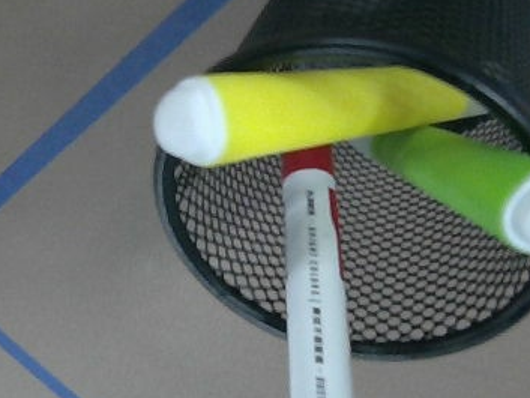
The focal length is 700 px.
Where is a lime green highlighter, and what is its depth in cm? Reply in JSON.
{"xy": [526, 199], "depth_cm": 10.6}
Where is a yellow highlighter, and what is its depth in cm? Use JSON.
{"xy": [218, 119], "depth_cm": 11.1}
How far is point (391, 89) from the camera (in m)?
0.141
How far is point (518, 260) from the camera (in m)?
0.171
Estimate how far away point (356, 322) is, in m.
0.196
